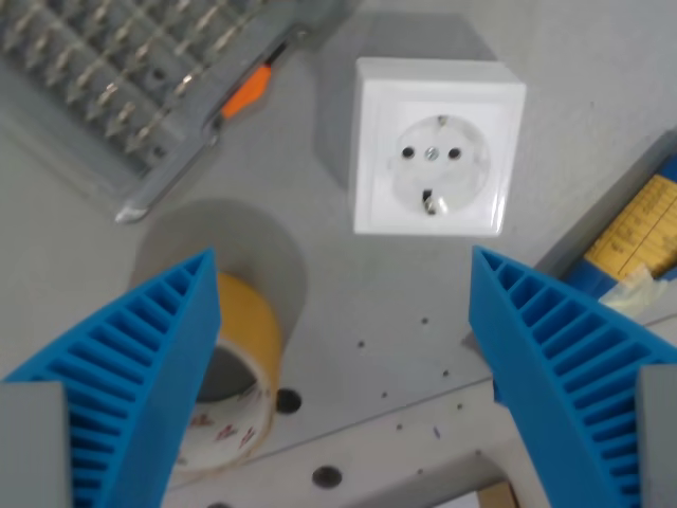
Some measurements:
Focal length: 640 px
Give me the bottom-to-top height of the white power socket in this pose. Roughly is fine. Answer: 5 centimetres.
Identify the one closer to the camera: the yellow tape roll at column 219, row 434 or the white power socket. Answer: The white power socket.
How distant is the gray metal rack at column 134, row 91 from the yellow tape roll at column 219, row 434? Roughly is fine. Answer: 17 centimetres.
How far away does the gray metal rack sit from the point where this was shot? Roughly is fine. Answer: 26 centimetres.
